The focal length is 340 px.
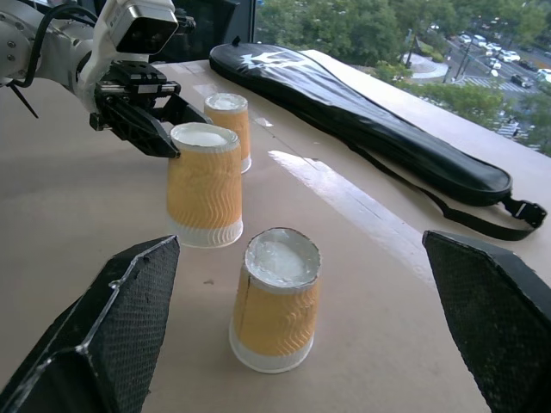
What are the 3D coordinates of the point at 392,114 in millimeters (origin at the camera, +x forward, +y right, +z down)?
(577, 207, -162)

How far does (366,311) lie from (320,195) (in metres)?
0.164

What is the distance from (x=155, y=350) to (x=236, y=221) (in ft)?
0.756

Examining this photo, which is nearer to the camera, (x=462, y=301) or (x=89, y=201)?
(x=462, y=301)

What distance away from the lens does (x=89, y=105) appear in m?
0.321

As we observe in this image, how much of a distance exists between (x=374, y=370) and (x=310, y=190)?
0.225 meters

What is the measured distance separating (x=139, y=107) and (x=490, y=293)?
0.322 meters

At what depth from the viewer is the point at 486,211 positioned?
0.417 meters

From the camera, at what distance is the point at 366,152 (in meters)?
0.503

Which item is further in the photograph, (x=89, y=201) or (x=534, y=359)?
(x=89, y=201)

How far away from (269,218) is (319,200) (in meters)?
0.072

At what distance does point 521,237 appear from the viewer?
1.256ft

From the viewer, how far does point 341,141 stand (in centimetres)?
52.7

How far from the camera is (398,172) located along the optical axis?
46.9cm

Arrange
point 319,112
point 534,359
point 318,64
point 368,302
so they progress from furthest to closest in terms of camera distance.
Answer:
point 318,64
point 319,112
point 368,302
point 534,359

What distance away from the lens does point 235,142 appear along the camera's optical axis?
10.99 inches

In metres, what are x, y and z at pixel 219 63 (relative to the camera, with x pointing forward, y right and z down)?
(0.695, -0.106, -0.300)

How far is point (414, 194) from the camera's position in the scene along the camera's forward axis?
43.8 centimetres

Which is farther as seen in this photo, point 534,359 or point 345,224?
point 345,224

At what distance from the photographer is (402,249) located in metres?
0.358

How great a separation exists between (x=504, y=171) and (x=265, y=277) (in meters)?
0.398

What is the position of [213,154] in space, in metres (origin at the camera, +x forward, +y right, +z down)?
(0.265, -0.045, -0.042)

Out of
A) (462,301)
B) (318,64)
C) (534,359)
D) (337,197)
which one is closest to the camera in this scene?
(534,359)
